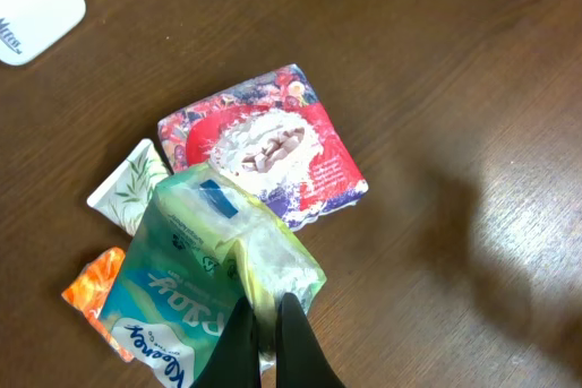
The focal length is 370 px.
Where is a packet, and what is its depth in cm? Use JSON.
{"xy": [120, 196], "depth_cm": 30.2}
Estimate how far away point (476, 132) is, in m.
0.378
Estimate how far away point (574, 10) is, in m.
0.419
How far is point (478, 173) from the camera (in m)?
0.371
